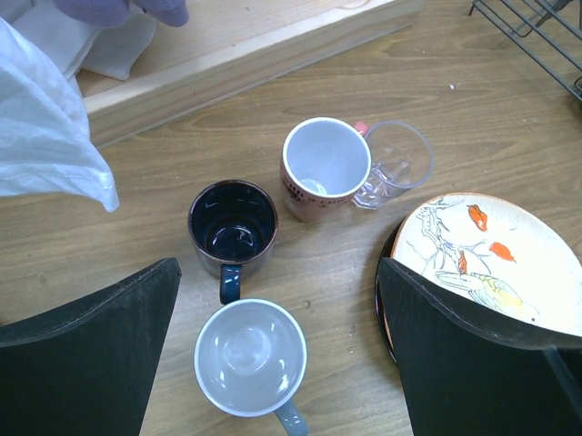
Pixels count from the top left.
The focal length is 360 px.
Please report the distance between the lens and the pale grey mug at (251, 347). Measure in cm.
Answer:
roughly 29.0 centimetres
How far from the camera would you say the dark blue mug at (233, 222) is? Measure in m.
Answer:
roughly 0.314 metres
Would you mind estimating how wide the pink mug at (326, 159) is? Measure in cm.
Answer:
roughly 7.4 centimetres
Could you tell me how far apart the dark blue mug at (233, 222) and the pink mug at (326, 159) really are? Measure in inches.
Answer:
roughly 3.9 inches
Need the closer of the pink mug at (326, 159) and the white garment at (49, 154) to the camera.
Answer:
the white garment
